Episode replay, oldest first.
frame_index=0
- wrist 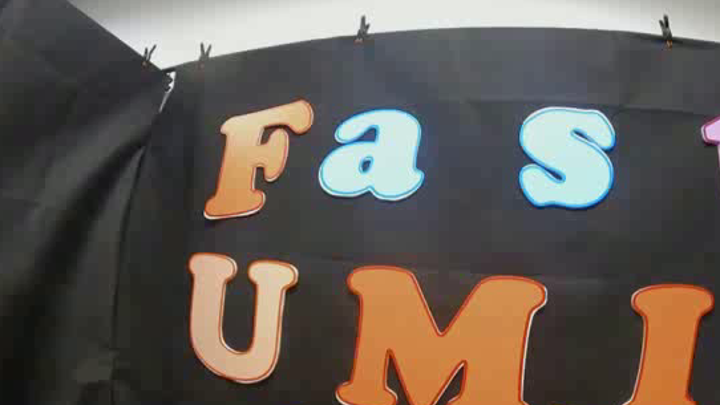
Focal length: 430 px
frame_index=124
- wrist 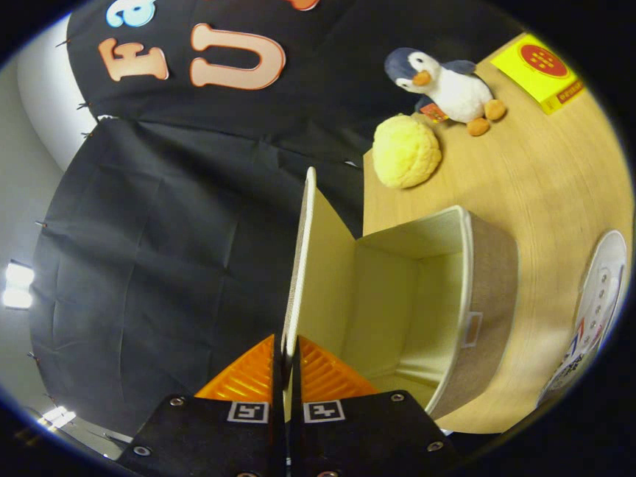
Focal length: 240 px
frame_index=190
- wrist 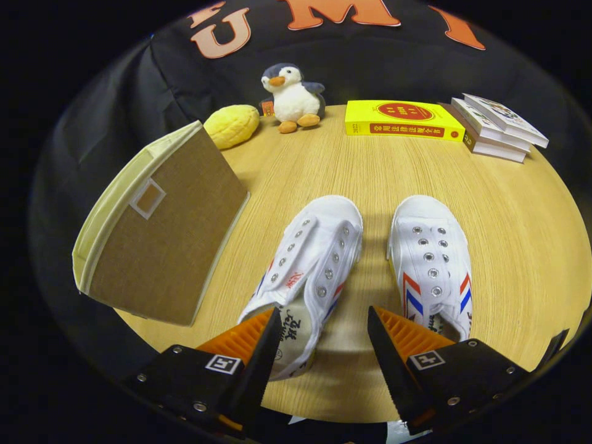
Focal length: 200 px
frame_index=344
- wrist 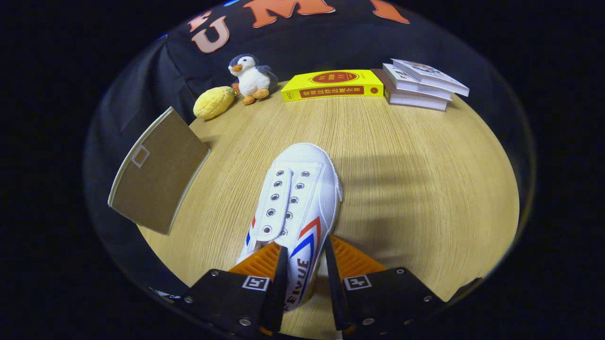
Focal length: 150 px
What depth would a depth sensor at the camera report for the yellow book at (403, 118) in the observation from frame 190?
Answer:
Approx. 32.2 centimetres.
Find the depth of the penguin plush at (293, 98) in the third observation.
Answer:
Approx. 39.3 centimetres.
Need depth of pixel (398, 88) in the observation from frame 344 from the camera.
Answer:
Approx. 24.6 centimetres.
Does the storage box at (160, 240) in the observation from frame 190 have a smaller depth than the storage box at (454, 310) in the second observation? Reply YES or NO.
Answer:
YES.
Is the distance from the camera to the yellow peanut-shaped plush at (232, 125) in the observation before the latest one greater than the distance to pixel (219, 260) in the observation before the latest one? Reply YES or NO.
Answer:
YES.
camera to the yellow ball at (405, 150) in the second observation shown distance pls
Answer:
Approx. 41.0 centimetres.
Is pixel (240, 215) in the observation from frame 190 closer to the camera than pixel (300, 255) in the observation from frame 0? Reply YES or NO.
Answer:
YES.
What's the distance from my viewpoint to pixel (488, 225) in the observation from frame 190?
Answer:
Approx. 18.3 centimetres.
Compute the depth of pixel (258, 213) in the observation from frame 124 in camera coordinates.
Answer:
Approx. 93.9 centimetres.
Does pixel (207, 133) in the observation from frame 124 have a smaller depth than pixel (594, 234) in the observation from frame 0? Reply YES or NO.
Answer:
NO.
